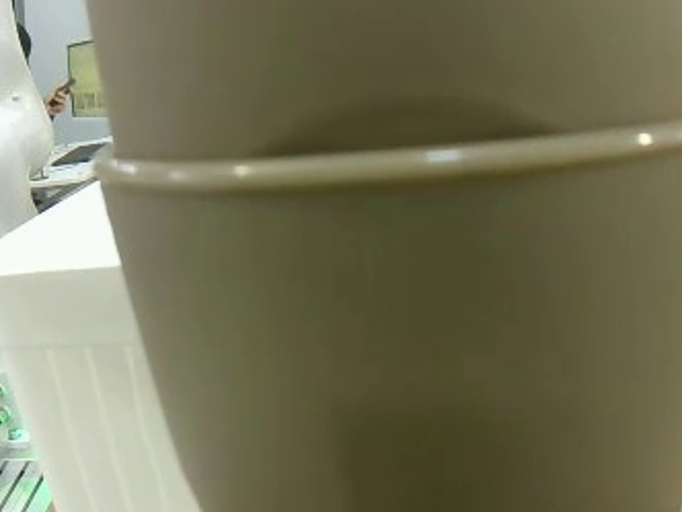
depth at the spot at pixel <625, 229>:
6.1 cm
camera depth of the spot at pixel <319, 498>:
7.2 cm
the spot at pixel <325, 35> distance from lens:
5.7 cm
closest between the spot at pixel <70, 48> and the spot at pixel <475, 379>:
The spot at pixel <475, 379>
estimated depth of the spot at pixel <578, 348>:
6.4 cm
